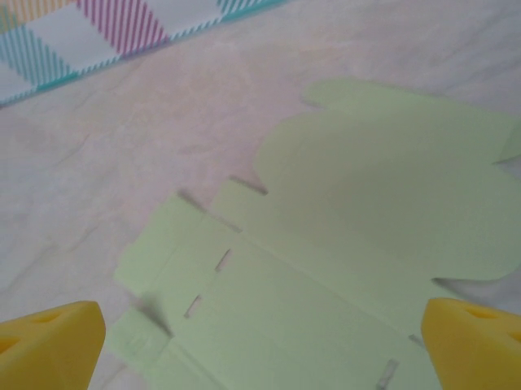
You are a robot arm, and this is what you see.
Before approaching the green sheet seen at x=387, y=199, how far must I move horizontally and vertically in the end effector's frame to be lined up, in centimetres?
Right: 9.9 centimetres and down: 3.9 centimetres
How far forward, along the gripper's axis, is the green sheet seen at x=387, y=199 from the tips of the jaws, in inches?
Approx. 6.0 inches
